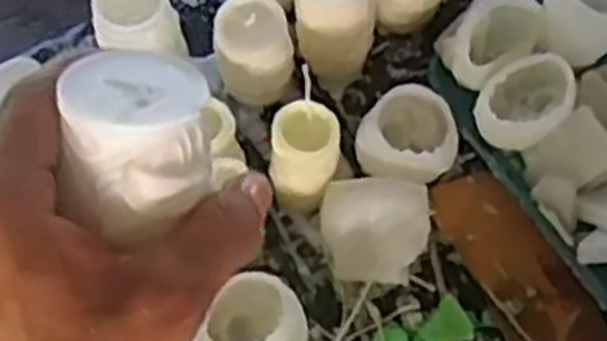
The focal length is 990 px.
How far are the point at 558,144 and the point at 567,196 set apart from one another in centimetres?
4.2

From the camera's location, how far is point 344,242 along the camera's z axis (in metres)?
0.77

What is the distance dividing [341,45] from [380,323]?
0.23 metres

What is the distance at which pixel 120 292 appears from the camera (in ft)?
0.96

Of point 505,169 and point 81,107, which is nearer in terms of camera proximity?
point 81,107

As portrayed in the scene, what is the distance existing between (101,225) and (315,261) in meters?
0.51

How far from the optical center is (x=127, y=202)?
30.8 cm

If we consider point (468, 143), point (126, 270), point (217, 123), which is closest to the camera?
point (126, 270)

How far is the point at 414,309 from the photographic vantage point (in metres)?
0.79

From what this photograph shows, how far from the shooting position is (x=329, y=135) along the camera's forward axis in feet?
2.43

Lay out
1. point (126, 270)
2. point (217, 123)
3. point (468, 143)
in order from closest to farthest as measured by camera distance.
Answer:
point (126, 270), point (217, 123), point (468, 143)

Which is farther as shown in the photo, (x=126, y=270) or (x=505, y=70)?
(x=505, y=70)

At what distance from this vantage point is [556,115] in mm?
779

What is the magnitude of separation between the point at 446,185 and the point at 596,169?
0.408ft

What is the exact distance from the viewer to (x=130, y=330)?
290mm

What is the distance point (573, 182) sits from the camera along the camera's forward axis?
30.62 inches

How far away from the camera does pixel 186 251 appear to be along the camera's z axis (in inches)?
12.11

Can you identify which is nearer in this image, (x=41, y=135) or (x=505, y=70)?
(x=41, y=135)

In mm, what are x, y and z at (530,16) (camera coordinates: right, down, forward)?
(190, -129, 818)

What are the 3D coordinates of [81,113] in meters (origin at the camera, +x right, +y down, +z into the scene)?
(-0.068, -0.017, 0.306)

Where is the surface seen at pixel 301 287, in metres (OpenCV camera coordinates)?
(-0.002, 0.093, 0.801)

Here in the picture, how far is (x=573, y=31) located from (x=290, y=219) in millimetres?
283

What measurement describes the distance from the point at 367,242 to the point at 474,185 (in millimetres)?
122
